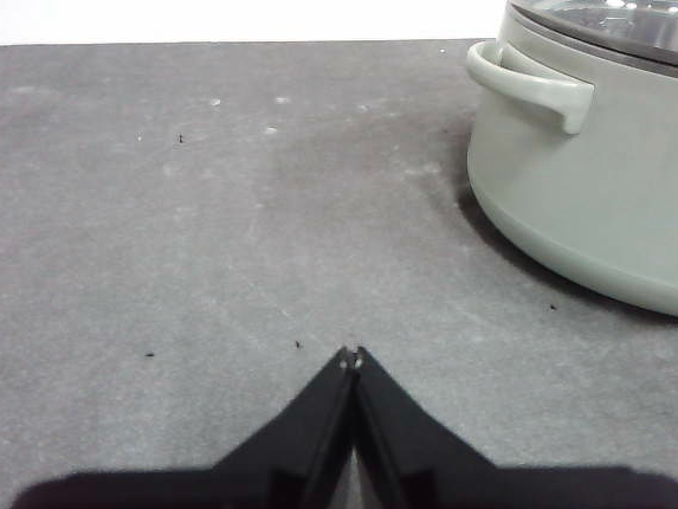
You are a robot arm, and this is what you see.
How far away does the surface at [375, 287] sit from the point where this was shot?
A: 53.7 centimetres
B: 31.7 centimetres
B
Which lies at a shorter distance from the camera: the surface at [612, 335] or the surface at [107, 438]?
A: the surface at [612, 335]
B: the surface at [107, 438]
B
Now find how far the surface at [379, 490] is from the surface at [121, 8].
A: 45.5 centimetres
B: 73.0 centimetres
B
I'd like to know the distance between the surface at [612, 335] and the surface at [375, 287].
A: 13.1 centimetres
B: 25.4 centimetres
A
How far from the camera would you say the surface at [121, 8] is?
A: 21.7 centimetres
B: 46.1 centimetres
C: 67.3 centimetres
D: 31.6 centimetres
C
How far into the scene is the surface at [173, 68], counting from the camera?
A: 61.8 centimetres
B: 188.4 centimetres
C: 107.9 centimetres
A
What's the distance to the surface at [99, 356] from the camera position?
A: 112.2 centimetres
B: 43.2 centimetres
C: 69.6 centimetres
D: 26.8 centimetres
D
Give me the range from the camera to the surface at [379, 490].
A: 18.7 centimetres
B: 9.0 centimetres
B
